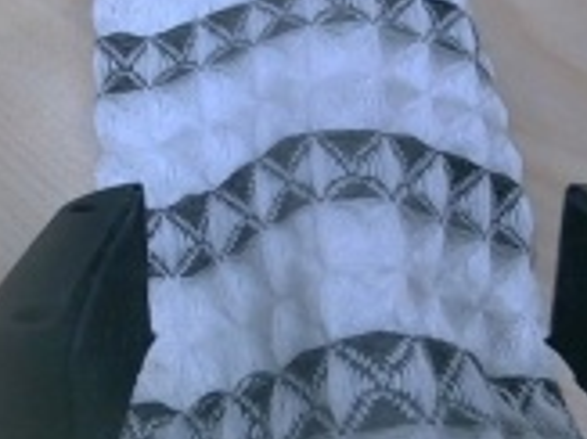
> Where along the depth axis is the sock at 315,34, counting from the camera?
The camera is 4.3 in from the sock at 315,34.
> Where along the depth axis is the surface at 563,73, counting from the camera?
The camera is 6.5 in from the surface at 563,73.
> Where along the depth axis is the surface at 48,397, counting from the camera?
The camera is 2.7 in from the surface at 48,397.
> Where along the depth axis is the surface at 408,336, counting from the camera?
The camera is 3.9 in from the surface at 408,336.
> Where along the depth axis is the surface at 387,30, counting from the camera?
The camera is 4.6 in from the surface at 387,30.
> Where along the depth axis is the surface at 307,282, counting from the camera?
The camera is 4.1 in from the surface at 307,282.
